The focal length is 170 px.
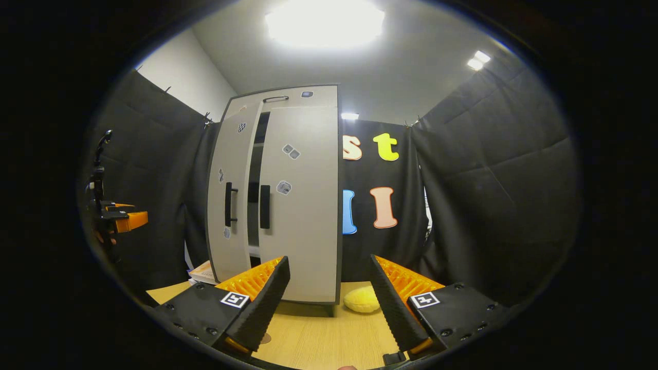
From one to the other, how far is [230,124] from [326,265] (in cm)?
69.7

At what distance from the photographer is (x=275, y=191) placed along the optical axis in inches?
18.48

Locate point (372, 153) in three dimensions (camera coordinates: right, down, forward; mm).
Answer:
(293, -275, 1080)

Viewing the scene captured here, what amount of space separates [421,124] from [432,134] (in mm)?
177

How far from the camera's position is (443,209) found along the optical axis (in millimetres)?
795

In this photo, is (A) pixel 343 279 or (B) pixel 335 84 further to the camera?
(A) pixel 343 279

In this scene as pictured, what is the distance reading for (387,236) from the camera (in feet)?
3.168

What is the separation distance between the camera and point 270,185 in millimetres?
471

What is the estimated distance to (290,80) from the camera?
1978mm

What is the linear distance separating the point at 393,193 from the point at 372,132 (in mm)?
540

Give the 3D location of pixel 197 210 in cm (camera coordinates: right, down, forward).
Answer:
(-100.8, 18.8, 93.2)

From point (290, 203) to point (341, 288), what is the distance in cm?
73.1

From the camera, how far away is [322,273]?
454 millimetres

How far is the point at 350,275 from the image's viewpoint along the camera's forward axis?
0.919m

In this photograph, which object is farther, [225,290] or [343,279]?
[343,279]

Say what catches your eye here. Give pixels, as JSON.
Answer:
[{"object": "table", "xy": [318, 334]}]

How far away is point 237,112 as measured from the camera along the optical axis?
0.555 meters

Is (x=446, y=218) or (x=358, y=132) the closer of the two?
(x=446, y=218)
